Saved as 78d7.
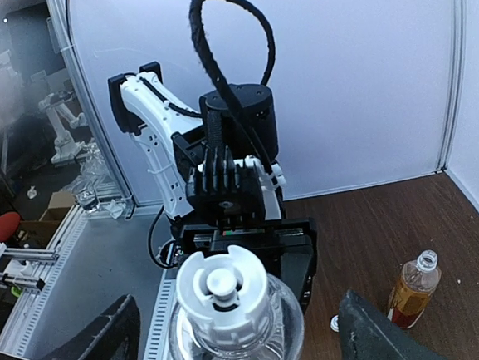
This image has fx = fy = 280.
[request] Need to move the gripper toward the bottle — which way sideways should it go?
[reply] right
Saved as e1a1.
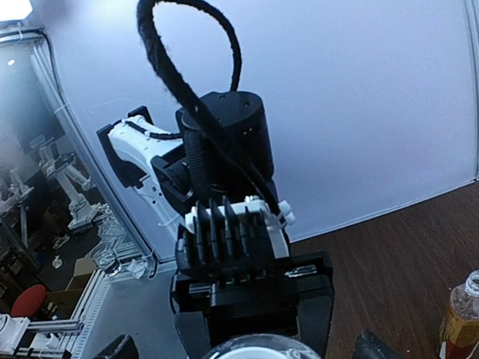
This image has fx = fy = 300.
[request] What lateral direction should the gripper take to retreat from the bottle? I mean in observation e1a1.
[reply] left
